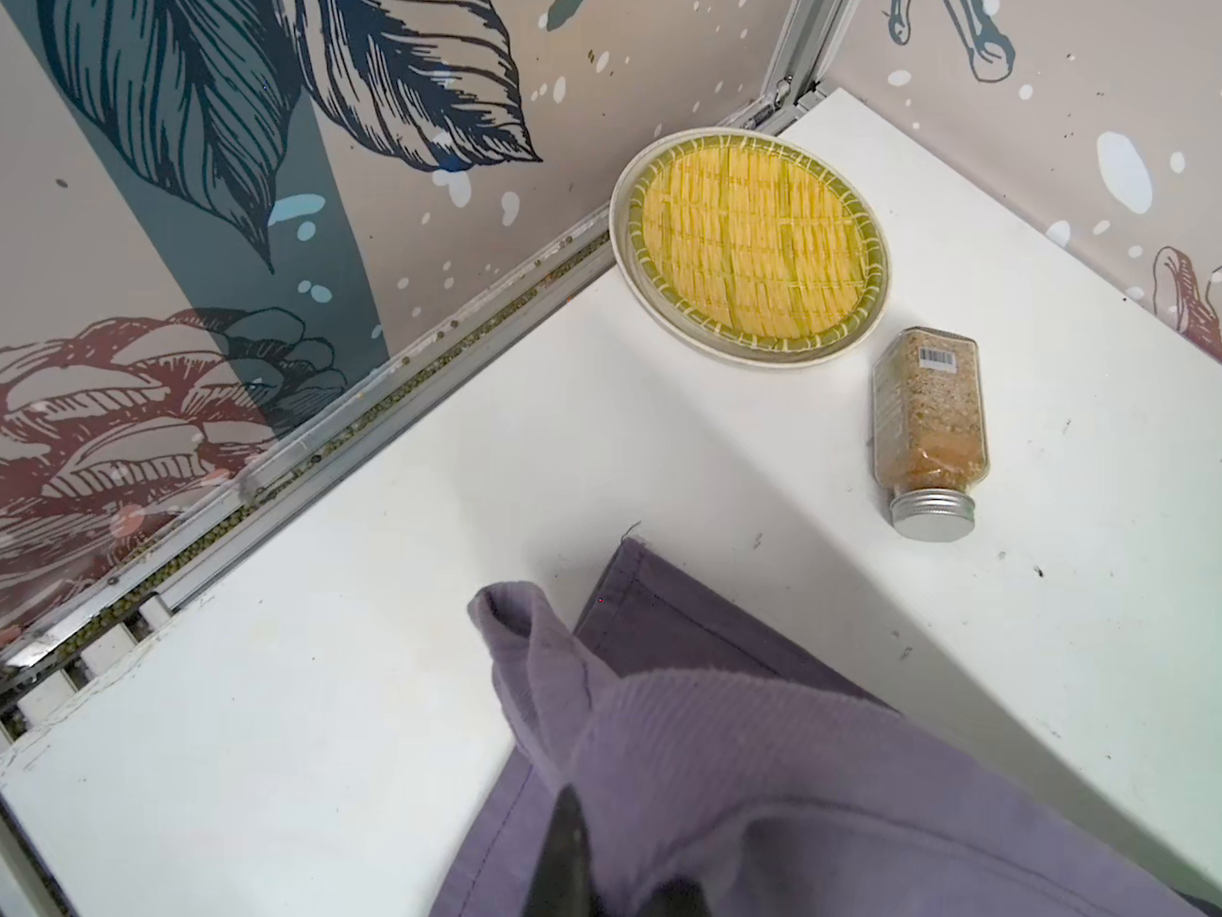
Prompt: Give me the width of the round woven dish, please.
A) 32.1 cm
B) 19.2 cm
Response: B)

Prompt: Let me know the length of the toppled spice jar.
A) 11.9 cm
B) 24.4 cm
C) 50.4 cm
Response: A)

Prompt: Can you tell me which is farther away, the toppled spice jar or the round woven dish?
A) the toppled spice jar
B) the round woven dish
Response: B)

